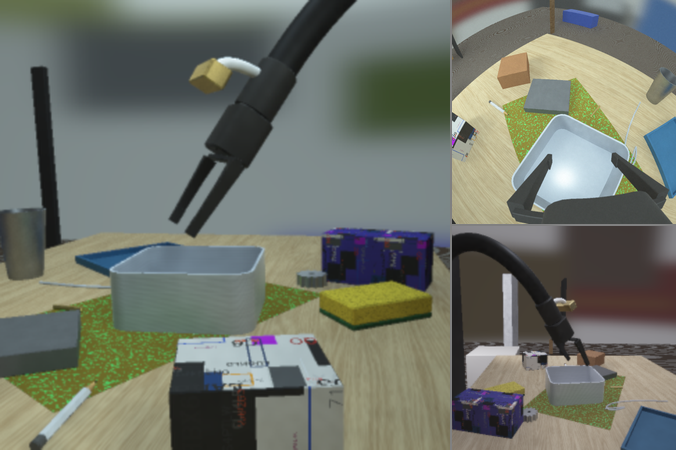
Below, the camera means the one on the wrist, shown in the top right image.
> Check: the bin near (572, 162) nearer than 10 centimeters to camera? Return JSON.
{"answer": false}
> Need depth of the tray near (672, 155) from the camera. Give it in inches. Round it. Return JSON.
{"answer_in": 10}
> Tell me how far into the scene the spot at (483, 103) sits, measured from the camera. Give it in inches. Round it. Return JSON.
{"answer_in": 13}
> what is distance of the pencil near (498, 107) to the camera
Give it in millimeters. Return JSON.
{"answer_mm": 310}
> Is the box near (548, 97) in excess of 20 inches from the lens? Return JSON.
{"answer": false}
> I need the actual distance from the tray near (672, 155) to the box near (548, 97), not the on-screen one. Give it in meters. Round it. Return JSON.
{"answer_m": 0.40}
